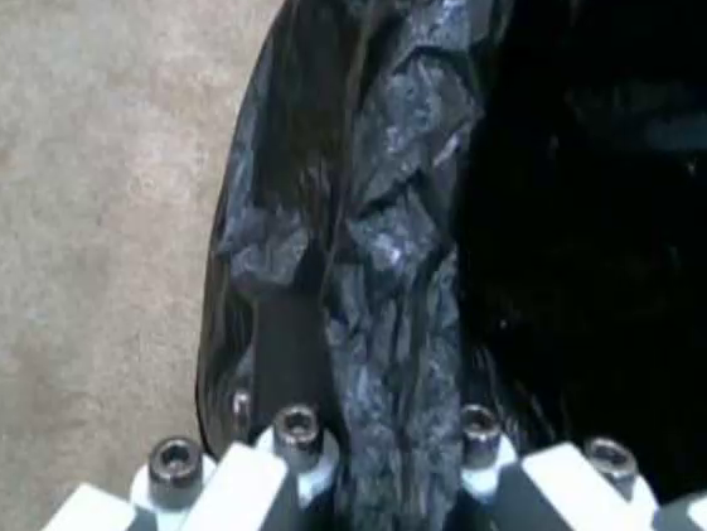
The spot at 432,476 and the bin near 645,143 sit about 16 cm from each other.
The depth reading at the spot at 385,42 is 12 cm.
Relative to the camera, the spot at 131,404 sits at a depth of 45 cm.
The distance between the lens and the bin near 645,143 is 22 cm.
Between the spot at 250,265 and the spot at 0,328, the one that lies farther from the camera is the spot at 0,328.
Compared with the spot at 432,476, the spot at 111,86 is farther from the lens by 49 cm.
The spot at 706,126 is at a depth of 21 cm.
